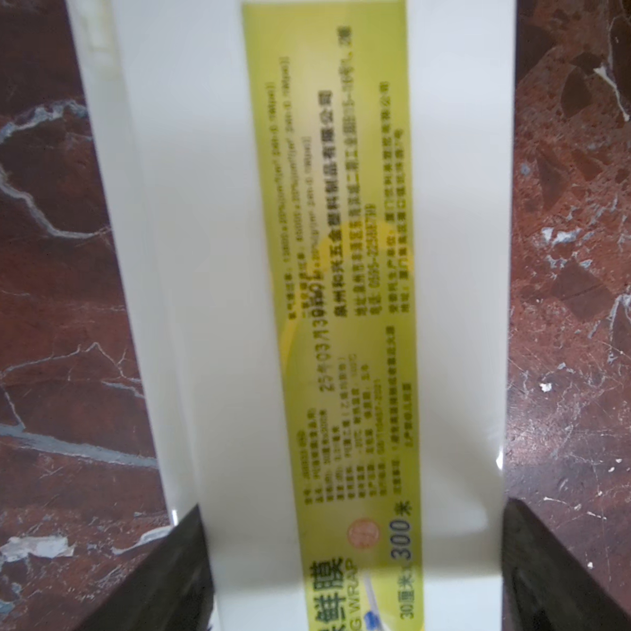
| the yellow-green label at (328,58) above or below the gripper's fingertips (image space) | Above. |
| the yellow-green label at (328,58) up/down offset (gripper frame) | 9.8 cm up. |
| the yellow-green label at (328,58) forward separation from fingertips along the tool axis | 1.5 cm. |
